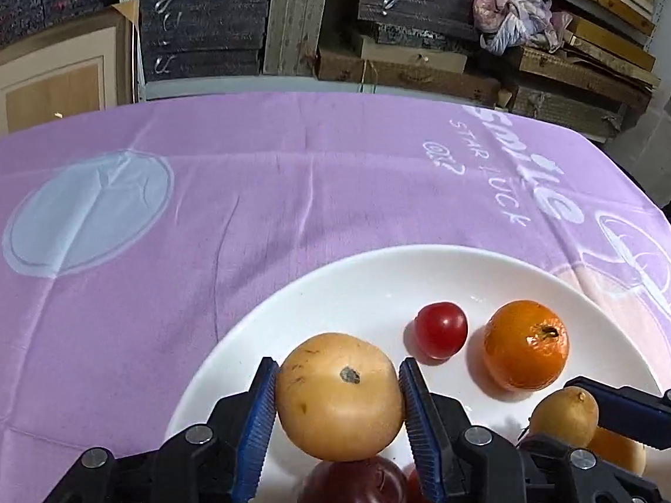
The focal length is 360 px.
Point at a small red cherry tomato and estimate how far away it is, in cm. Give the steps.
Pixel: (441, 329)
Opposite edges: (410, 332), (468, 332)
Size in pixels = 468 - 410 = 58 px
Actual size ≈ 2.9 cm
Distance = focal length · actual size / size in pixels = 360 · 2.9 / 58 = 18.0 cm
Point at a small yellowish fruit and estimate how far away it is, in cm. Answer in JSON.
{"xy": [565, 416], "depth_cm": 10.0}
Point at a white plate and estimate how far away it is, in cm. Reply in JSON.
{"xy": [339, 299], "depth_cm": 17.1}
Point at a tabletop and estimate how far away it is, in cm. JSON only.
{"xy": [162, 257], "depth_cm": 21.1}
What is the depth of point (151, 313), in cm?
18.5
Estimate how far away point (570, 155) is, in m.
0.41
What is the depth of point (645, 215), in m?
0.35
